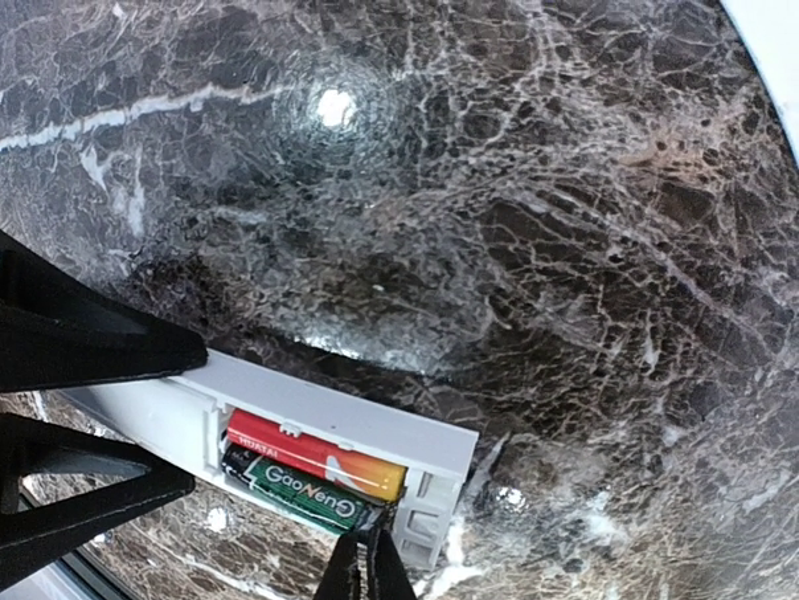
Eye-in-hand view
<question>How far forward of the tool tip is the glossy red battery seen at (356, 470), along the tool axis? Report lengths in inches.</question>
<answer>0.3 inches</answer>
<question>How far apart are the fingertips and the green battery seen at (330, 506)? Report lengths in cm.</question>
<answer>1.3 centimeters</answer>
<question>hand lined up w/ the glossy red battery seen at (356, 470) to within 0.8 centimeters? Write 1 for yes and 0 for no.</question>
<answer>0</answer>
